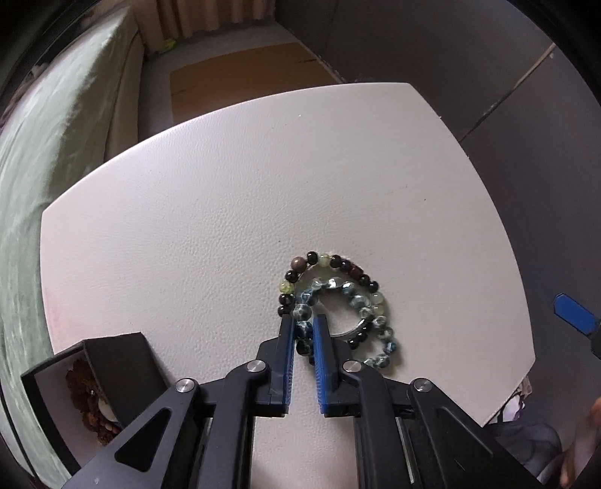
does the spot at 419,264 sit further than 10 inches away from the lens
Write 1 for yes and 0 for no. 0
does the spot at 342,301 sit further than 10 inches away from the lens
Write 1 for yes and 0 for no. 0
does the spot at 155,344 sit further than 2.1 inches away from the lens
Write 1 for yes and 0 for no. 1
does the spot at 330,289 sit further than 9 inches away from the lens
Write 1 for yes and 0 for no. 0
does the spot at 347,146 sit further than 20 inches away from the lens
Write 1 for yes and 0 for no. 0
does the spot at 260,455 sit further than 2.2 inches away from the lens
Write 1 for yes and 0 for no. 1
